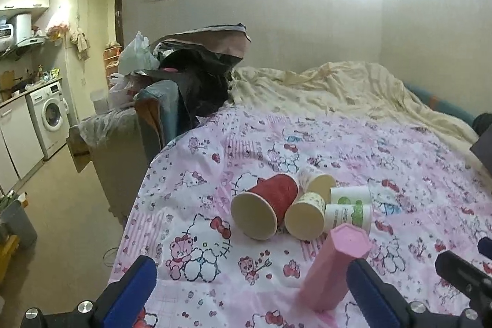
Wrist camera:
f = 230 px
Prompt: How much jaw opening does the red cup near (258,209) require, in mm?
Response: 73 mm

